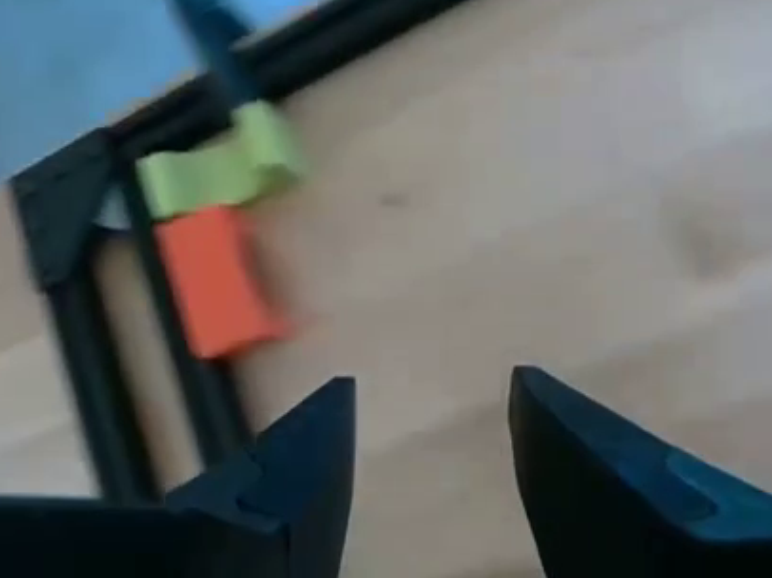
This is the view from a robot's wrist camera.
Q1. Assuming the red-orange block near column 231, row 322 stays put, should the green block near column 231, row 172 be carried down or up in the picture to reach it?
A1. Down.

Q2. I need to know whether the red-orange block near column 231, row 322 is narrow enough for fingers that open to 2.1 cm. Is it?
A2. No.

Q3. Does the red-orange block near column 231, row 322 need to be pushed right or left to be horizontally centred in the photo?
A3. Right.

